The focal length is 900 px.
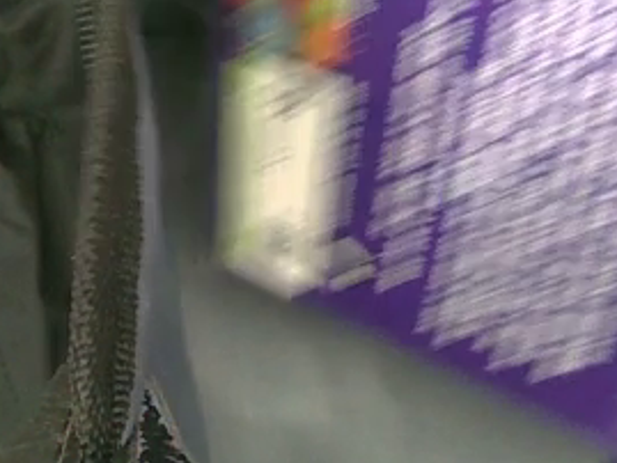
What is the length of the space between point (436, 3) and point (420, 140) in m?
0.03

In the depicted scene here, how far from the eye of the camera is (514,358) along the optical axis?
20.5cm

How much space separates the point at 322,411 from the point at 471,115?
143 mm

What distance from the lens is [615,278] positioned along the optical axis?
0.612 ft

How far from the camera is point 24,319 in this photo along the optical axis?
31.7 centimetres

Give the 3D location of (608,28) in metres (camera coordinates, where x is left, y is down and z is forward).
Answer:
(-0.052, -0.036, 0.169)

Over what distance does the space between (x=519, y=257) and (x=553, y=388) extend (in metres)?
0.03

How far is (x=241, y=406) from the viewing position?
0.30 meters

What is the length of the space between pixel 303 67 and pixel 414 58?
2.4 centimetres

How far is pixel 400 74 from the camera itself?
0.19 meters

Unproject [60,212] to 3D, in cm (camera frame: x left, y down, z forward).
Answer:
(9.2, -0.7, 32.5)

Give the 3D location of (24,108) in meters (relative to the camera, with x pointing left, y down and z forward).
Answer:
(0.108, -0.047, 0.329)

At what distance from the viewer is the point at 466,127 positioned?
0.19 m

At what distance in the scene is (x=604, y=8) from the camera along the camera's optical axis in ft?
0.55

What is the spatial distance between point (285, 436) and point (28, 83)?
0.523ft

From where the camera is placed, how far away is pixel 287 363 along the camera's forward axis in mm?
299

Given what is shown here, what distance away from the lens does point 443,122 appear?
19.0 cm
